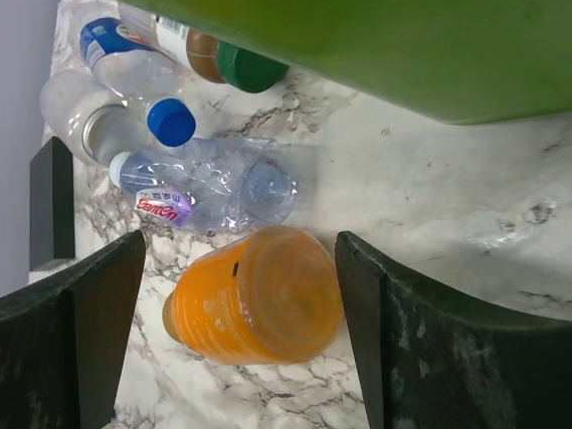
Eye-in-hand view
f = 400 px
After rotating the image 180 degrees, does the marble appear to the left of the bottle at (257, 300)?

yes

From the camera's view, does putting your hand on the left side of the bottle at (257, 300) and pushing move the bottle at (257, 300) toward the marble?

yes

